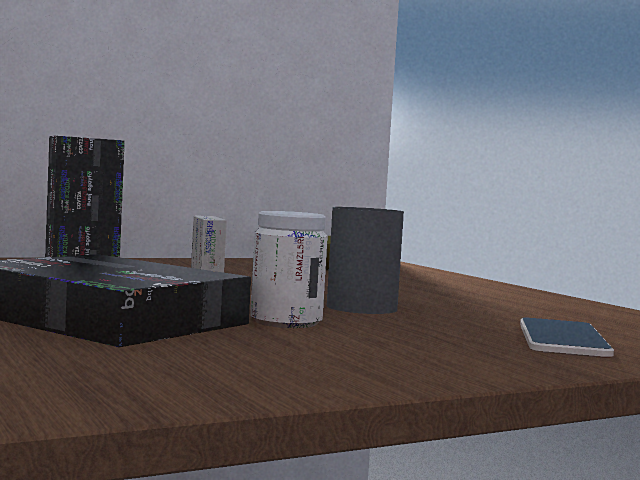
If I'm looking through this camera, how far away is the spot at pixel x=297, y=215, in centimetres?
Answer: 81.3cm
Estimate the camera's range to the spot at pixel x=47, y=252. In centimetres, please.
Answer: 109.8cm
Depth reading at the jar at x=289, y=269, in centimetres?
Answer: 81.2cm
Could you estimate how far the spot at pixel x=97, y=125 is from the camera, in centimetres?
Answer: 132.2cm
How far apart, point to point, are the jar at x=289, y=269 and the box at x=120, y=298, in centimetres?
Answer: 17.8cm
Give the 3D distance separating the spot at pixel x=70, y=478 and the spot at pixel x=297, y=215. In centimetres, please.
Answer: 38.8cm
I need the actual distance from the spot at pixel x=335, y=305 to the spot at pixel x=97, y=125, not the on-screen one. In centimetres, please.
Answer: 56.7cm
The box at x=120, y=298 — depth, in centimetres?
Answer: 69.1cm
